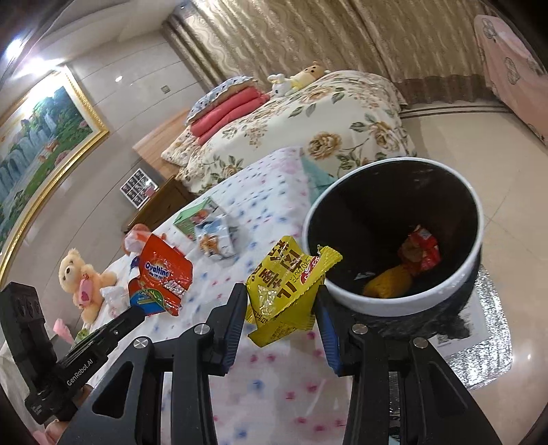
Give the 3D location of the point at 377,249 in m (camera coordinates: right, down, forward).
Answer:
(0.158, 0.023, 0.311)

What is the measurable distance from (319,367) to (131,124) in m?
2.164

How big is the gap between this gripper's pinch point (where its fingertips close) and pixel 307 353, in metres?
0.050

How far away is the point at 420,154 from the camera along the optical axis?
34.65 inches

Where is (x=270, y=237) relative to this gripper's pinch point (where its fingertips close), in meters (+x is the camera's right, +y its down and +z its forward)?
(-0.010, -0.034, 0.103)

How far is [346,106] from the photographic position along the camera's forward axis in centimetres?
67.6

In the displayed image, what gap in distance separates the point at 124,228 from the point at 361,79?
185.0cm

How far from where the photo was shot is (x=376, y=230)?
0.303 m

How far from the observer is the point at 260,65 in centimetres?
155.1

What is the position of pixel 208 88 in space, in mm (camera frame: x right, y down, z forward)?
(-834, -1738, 1966)

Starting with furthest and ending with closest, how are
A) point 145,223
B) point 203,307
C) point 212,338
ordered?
point 145,223, point 203,307, point 212,338

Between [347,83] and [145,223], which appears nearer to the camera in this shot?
[347,83]

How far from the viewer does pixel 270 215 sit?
26.5 centimetres

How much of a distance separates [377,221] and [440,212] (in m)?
0.102

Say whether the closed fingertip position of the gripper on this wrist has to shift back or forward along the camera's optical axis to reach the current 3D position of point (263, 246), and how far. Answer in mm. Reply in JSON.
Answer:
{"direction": "forward", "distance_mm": 100}

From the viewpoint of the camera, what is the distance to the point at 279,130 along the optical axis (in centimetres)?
88.3

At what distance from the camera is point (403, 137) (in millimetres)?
674

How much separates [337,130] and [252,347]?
817 mm

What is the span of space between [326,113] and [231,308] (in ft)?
2.795

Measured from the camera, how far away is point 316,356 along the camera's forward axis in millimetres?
128

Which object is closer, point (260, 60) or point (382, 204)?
point (382, 204)

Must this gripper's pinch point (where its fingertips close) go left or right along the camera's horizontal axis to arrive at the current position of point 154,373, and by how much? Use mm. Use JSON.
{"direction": "left", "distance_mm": 48}

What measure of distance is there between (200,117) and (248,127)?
0.588m

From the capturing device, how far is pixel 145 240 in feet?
1.073

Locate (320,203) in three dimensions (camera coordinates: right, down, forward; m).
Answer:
(0.053, -0.041, 0.264)

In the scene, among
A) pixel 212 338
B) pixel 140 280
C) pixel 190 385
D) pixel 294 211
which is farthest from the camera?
pixel 294 211

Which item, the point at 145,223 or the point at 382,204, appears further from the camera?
the point at 145,223
